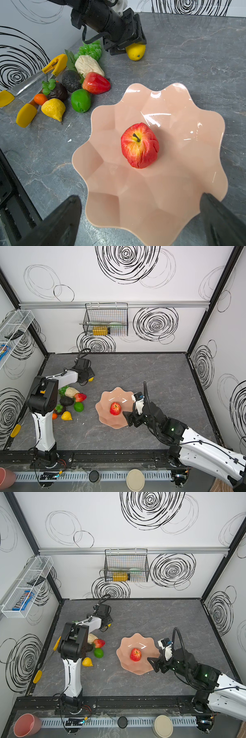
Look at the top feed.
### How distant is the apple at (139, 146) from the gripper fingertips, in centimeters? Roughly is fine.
12cm.

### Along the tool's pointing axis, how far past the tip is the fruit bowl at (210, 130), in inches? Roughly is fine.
5in.

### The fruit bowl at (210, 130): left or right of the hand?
Right.

